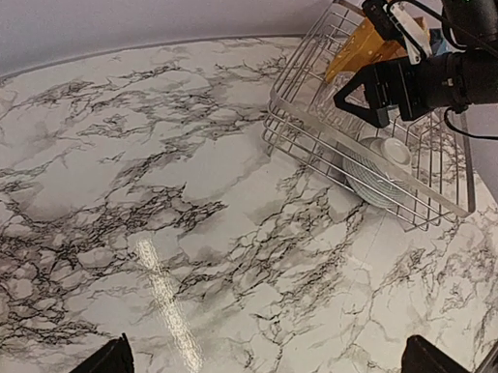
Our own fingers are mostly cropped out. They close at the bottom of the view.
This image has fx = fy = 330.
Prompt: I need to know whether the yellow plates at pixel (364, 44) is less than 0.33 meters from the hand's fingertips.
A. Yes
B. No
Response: B. No

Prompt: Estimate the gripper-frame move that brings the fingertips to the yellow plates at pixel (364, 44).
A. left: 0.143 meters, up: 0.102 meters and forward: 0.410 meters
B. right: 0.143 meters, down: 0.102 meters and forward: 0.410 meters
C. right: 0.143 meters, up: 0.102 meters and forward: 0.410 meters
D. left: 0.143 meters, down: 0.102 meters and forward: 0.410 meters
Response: C. right: 0.143 meters, up: 0.102 meters and forward: 0.410 meters

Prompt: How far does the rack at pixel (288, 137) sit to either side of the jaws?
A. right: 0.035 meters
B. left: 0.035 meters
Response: A. right: 0.035 meters

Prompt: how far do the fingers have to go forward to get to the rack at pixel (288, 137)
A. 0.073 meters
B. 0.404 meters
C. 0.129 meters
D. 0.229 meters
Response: B. 0.404 meters

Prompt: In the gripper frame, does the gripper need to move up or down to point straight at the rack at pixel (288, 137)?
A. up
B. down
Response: B. down

